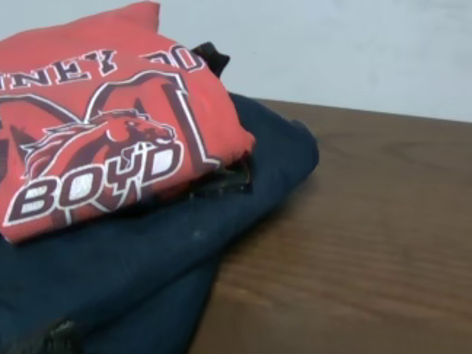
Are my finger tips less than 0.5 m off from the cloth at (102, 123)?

Yes.

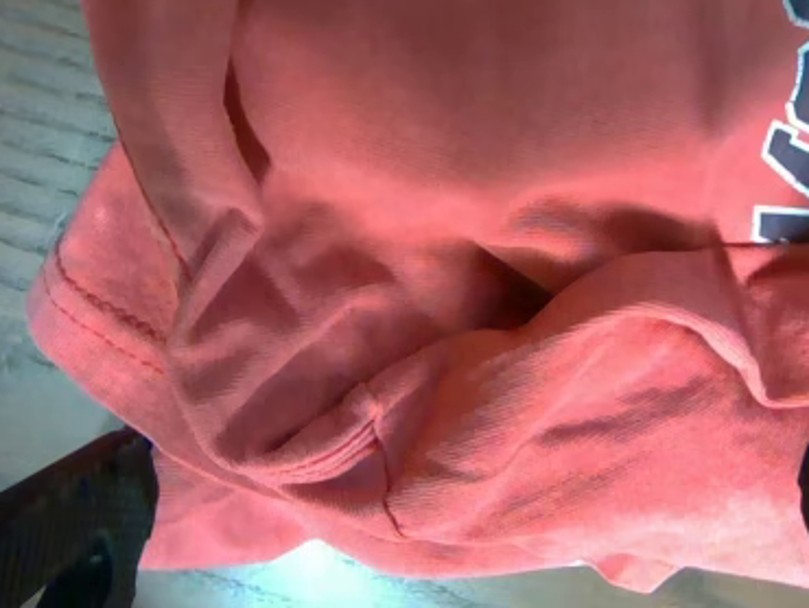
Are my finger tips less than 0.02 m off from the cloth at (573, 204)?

No.

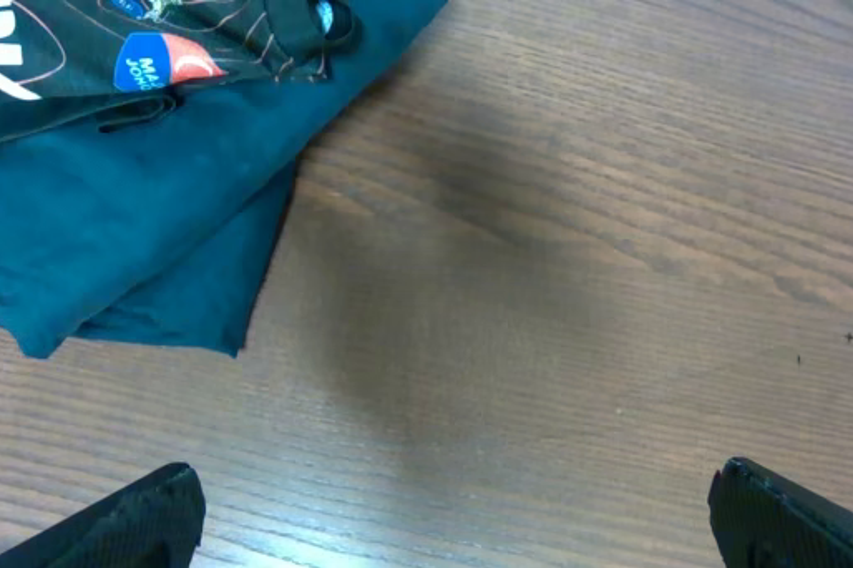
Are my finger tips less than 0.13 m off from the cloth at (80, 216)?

No.

